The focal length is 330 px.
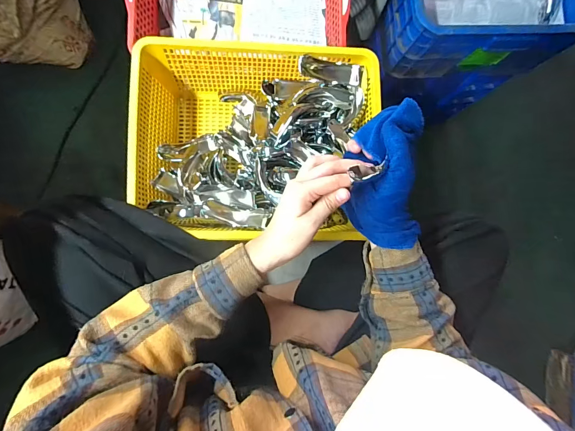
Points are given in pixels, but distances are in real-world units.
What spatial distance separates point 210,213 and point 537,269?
54.25 inches

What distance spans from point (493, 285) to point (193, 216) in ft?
4.592

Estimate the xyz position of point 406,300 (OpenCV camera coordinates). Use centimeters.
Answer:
(15.1, 10.9, 41.9)

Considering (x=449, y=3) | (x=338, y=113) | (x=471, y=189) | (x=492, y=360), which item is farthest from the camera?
(x=492, y=360)

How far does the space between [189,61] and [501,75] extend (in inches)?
31.88

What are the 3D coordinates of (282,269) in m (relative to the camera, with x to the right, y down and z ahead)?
(-0.009, 0.101, 0.611)

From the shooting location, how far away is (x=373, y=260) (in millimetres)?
440

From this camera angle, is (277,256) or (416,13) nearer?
(277,256)

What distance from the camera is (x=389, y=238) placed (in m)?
0.411

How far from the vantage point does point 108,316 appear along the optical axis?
390 mm

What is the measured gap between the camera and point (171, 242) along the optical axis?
484 millimetres

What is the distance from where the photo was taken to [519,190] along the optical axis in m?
1.252

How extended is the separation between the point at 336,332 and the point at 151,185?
1.263 feet

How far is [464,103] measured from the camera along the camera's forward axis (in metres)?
1.047

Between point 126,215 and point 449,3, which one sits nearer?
point 126,215

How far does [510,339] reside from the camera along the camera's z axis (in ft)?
4.665

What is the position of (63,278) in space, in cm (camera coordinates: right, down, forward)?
(-26.9, 7.6, 39.5)

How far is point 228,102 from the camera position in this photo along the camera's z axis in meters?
0.625

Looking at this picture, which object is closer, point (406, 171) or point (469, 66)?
point (406, 171)

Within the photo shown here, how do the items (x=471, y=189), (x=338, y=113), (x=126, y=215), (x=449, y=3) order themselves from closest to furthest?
(x=126, y=215) → (x=338, y=113) → (x=449, y=3) → (x=471, y=189)

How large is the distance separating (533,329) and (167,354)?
1.574 metres

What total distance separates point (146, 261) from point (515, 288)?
1.504 m

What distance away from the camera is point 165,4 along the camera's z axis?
24.81 inches
